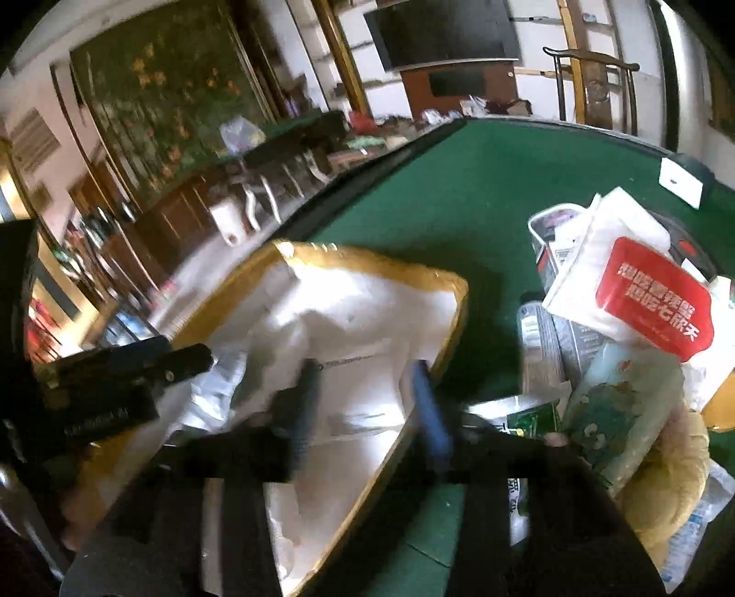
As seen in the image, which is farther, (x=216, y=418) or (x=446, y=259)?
(x=446, y=259)

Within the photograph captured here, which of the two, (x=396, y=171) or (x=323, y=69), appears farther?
(x=323, y=69)

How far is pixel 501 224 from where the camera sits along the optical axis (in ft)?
0.947

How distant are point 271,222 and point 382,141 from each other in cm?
129.9

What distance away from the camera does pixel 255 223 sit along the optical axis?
2394 mm

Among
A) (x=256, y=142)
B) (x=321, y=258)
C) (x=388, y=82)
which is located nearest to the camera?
(x=321, y=258)

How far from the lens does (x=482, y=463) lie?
0.202ft

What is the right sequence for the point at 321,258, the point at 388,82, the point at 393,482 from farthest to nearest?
the point at 388,82
the point at 321,258
the point at 393,482

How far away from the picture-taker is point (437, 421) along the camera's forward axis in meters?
0.083

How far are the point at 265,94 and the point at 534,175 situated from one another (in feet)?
12.118

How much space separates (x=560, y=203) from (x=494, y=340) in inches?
9.40

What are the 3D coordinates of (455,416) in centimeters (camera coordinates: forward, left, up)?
(8.4, -3.0, -3.7)

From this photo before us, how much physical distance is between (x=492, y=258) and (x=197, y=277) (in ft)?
8.766

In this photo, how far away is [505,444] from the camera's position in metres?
0.067

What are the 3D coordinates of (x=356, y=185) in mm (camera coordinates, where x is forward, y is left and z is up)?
(433, 13, 188)

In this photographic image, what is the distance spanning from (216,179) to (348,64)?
6.392 ft

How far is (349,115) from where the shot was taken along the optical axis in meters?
2.674

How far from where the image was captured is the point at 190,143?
2350 mm

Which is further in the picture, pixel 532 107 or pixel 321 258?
pixel 532 107

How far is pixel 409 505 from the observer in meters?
0.140

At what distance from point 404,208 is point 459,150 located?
23.8 cm

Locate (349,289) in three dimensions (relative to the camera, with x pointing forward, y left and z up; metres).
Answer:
(0.256, 0.013, 0.011)

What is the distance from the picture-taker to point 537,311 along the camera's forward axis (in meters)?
0.181
